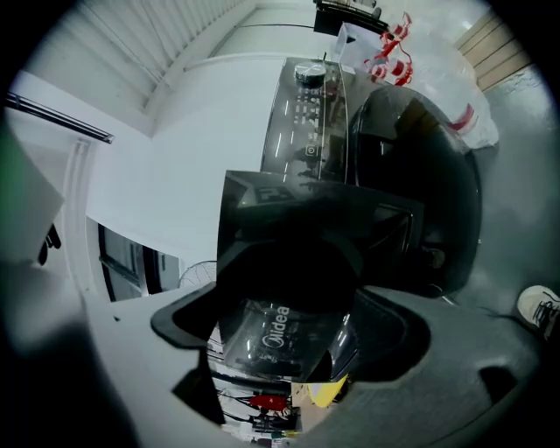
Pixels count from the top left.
(1) Pixel x=199, y=127 or pixel x=303, y=155: which one is nearer the camera? Answer in a sentence.
Solution: Of pixel x=199, y=127 and pixel x=303, y=155, the camera is closer to pixel x=303, y=155.
(2) What distance separates pixel x=199, y=127 from pixel x=241, y=162? Answer in a sentence.
Solution: Measured point to point, pixel x=199, y=127 and pixel x=241, y=162 are 0.603 meters apart.
(3) Distance from pixel x=233, y=163 to pixel x=236, y=161? Answer in a sentence.
Solution: In the real scene, pixel x=236, y=161 and pixel x=233, y=163 are separated by 0.032 meters, point to point.
(4) Can you measure pixel x=303, y=155 to pixel x=188, y=144? Answer in a sentence.
Solution: Going straight from pixel x=303, y=155 to pixel x=188, y=144 covers 1.314 meters.
